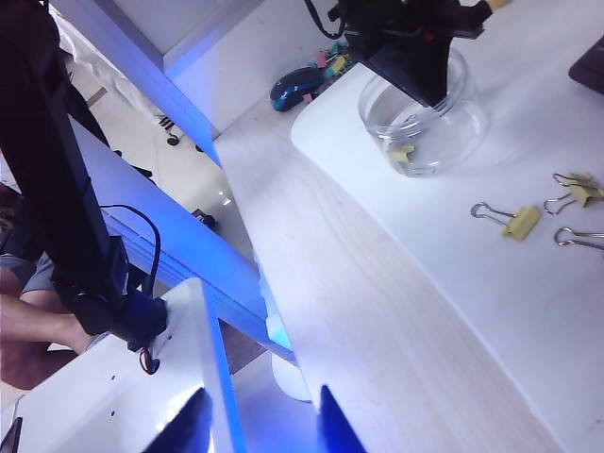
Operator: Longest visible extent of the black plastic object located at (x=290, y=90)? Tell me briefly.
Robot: Somewhere around 10 centimeters.
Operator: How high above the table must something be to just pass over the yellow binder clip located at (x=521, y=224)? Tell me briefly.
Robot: Its top is 7 centimeters up.
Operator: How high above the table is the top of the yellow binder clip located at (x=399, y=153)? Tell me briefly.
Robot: Its top is 8 centimeters up.
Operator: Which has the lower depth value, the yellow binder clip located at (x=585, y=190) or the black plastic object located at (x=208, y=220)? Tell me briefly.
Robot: The yellow binder clip is closer.
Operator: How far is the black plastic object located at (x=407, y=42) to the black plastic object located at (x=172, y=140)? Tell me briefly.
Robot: Around 274 centimeters, point to point.
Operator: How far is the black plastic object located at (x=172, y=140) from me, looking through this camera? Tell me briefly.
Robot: That's 283 centimeters.
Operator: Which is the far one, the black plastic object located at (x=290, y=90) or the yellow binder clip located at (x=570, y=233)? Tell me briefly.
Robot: The black plastic object sits farther back.
